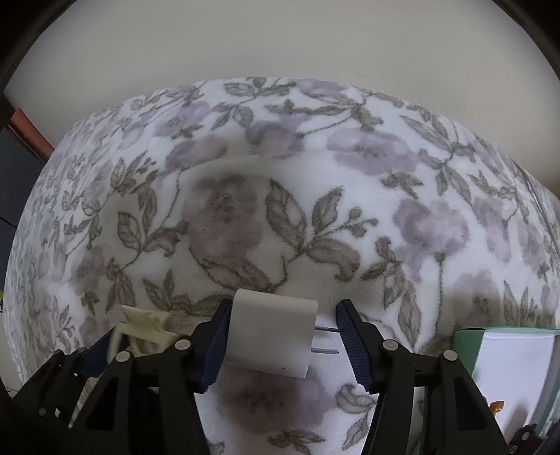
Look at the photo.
Q: How long would a straight line from the spot at pixel (297, 302) to the spot at pixel (360, 226) be, in mm? Digits only.
A: 67
Q: How long would a straight line from the spot at pixel (386, 162) to the spot at pixel (169, 336) be, in mm? Digits only.
A: 194
Q: How long would a straight line from the spot at pixel (392, 225) to the spot at pixel (446, 148) be, in mm? Digits only.
A: 119
